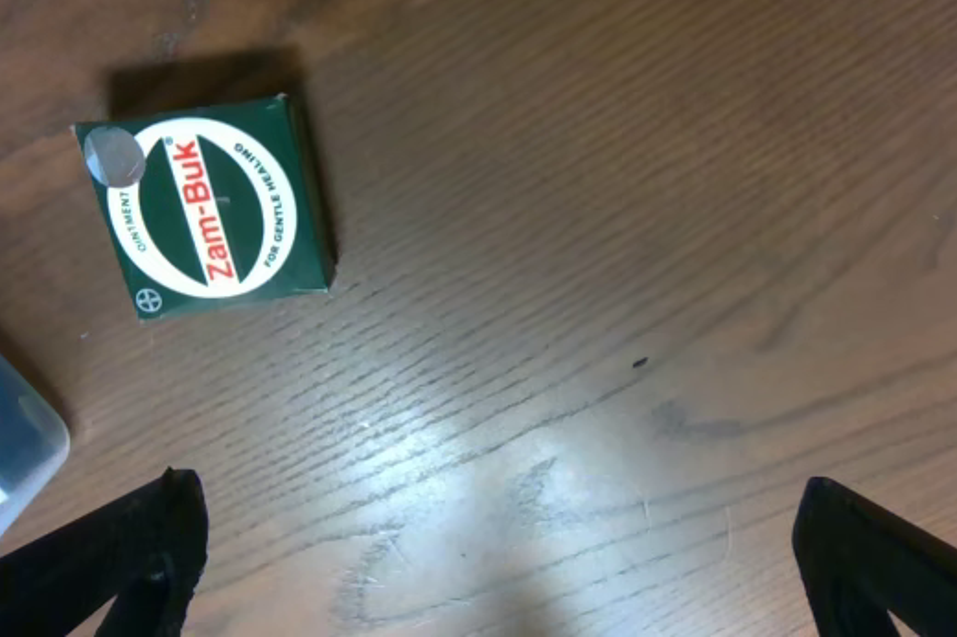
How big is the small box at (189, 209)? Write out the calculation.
True size ≈ 6.3 cm
Edges: (107, 222), (317, 189)
Size in the image = √((317 - 107)² + (222 - 189)²) = 213 px
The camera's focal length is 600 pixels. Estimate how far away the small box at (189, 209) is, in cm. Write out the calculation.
Distance from the camera = focal length · true size / size in the image = 600 · 6.3 / 213 = 17.7 cm
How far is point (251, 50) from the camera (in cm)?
19.3
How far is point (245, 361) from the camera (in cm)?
22.8
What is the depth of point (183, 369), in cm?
22.6
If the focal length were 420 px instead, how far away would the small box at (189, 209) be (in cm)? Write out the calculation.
Distance from the camera = focal length · true size / size in the image = 420 · 6.3 / 213 = 12.4 cm
